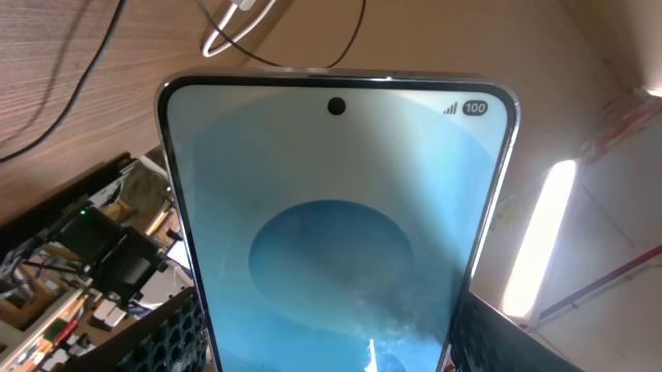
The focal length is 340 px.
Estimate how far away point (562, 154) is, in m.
0.859
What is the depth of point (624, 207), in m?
1.919
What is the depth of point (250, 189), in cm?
7.4
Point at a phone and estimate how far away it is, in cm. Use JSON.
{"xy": [336, 169], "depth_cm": 7.1}
